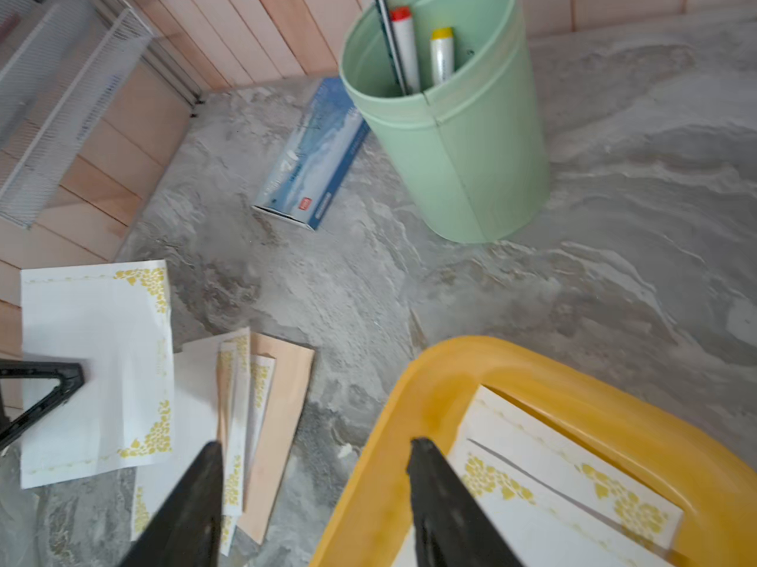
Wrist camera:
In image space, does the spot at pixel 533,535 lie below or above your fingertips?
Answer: below
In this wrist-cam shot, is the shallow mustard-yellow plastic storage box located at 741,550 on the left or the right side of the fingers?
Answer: right
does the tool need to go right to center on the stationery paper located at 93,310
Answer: no
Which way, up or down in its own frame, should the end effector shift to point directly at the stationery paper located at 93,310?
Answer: down
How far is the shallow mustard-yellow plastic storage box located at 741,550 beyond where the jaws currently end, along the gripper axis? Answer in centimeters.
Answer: 3.4
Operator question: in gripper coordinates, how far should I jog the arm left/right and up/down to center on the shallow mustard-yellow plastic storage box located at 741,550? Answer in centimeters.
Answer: right 17.9, then down 9.9
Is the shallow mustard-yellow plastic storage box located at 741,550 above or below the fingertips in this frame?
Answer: below
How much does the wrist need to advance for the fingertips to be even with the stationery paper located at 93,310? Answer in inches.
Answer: 6.7
